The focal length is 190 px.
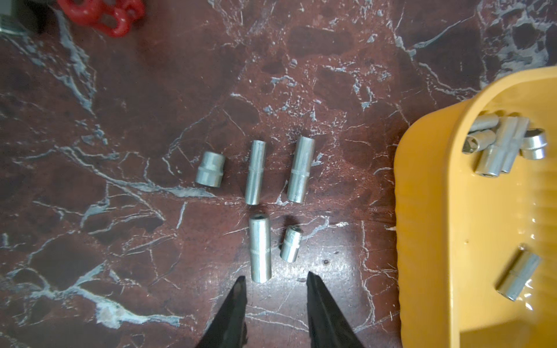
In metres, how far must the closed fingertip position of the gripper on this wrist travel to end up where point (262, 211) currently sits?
0.072

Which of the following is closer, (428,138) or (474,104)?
(474,104)

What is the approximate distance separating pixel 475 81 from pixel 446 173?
0.130 m

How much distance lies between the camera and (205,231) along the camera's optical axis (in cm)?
16.0

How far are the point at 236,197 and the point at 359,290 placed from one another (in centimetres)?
13.7

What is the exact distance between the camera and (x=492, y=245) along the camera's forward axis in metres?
0.185

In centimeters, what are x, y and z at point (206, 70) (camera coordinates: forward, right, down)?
(15.0, -5.5, -7.4)

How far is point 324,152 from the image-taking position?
0.539 feet

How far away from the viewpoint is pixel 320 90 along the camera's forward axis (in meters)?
0.160

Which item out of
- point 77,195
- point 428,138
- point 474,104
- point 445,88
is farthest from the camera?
point 445,88

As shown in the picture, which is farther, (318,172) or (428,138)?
(318,172)

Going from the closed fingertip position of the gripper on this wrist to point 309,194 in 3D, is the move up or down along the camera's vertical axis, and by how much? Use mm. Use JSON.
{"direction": "up", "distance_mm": 34}

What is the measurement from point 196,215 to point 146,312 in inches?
3.42

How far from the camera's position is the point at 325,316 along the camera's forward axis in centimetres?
6.8

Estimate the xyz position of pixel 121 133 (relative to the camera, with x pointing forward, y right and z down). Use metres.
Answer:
(0.148, -0.119, -0.028)

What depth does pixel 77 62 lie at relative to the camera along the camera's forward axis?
14.1 cm

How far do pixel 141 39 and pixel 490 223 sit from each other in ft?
1.088

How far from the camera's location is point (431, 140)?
0.395 feet

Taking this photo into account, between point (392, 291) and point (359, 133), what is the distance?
0.462ft

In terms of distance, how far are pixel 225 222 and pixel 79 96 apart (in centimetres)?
13.8

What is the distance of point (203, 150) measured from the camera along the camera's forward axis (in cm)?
15.4

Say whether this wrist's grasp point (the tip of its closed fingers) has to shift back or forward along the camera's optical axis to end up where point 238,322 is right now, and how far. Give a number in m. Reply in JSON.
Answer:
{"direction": "back", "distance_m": 0.024}

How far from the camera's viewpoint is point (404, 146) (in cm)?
14.7

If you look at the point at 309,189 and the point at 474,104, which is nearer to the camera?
the point at 474,104

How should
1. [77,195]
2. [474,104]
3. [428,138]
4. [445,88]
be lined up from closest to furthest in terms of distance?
[474,104]
[428,138]
[77,195]
[445,88]

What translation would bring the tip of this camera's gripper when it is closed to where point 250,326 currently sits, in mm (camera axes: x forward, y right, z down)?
(76, -24, 75)

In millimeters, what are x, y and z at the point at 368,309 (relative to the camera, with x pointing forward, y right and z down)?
(181, 84, 119)
